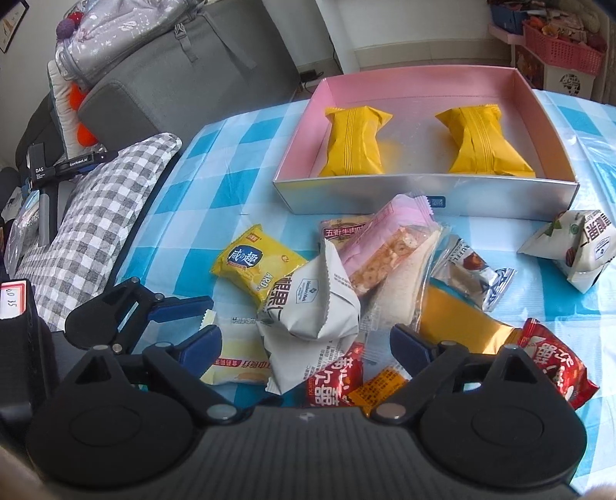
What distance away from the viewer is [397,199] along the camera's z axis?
171mm

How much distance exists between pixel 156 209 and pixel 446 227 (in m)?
0.37

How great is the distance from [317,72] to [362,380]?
1.22 m

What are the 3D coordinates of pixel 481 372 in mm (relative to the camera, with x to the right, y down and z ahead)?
(56, 36, 75)

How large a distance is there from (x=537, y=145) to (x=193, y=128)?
1.900ft

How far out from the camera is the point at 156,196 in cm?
39.9

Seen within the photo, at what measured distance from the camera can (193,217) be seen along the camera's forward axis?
325 millimetres

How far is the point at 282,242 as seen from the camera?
25.8 cm

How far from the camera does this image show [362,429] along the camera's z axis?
51 millimetres

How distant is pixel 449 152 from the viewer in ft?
0.78

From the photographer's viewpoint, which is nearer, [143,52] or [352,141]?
[352,141]

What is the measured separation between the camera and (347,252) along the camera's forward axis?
0.588 feet

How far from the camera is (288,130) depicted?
0.35 m

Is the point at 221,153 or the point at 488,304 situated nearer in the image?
the point at 488,304

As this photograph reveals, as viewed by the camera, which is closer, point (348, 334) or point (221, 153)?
point (348, 334)

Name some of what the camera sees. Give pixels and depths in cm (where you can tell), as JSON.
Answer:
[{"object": "pink bar", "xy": [389, 238], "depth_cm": 16.0}, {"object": "box", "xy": [425, 189]}, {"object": "checked table", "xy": [246, 154], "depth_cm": 35.1}]

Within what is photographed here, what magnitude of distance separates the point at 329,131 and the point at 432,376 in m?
0.31

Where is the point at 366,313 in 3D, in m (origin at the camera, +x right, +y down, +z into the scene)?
(0.038, 0.032, 0.174)
